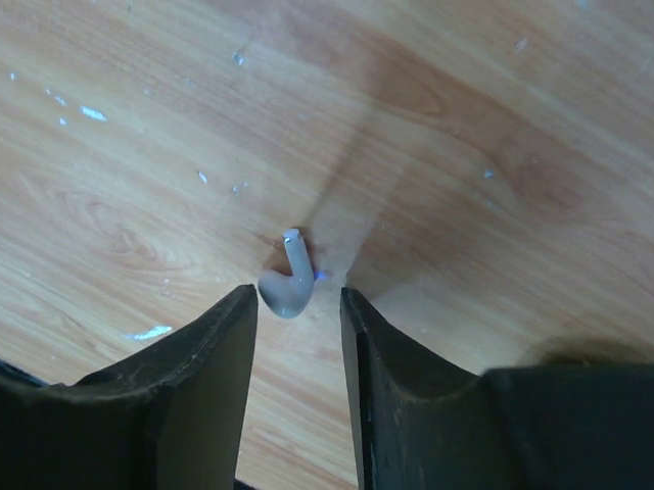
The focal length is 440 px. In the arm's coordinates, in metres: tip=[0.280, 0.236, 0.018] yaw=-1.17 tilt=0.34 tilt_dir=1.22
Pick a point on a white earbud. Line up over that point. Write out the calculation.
White earbud: pixel (284, 290)
Going straight down, the gripper lands at: (302, 290)
Gap right in the image: about -0.006 m
Gap up in the image: about -0.002 m
Image right, in the arm's axes = (cos(yaw), sin(yaw)) = (cos(-1.17), sin(-1.17)) = (0.390, -0.921)
Image up, in the arm's axes = (-sin(yaw), cos(yaw)) = (0.921, 0.390)
Move = gap right * image right + gap up * image up = -0.006 * (0.390, -0.921) + (-0.002) * (0.921, 0.390) = (-0.004, 0.005) m
Goal = tip + move = (0.280, 0.236) + (-0.004, 0.005) = (0.276, 0.241) m
Length of the move = sqrt((-0.004)^2 + 0.005^2) = 0.006 m
Lined up before moving (within 0.02 m)? 0.006 < 0.02, so yes
